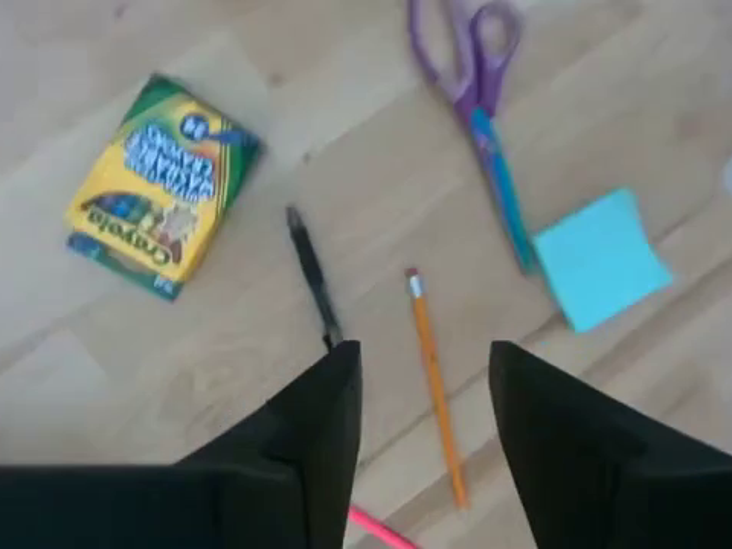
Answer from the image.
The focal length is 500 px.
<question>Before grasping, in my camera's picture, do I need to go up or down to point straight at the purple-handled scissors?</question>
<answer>From the wrist cam's viewpoint, getting the tool on the purple-handled scissors means going up.</answer>
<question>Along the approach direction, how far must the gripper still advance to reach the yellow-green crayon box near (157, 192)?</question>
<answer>The forward distance from the fingertips along the approach axis to the yellow-green crayon box is 182 mm.</answer>
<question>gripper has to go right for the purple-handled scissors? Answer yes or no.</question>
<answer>Yes.</answer>
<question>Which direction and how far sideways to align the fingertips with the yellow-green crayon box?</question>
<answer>The lateral shift required before the jaws line up with the yellow-green crayon box is 139 mm to the left.</answer>
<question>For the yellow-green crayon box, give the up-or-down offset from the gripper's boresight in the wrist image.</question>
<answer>The end-effector-frame vertical offset from the gripper line to the yellow-green crayon box comes out to 6 mm up.</answer>
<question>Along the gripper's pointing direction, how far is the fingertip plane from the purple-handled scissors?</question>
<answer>Depth-wise, along the approach, the purple-handled scissors lie in front of the fingers by 249 mm.</answer>
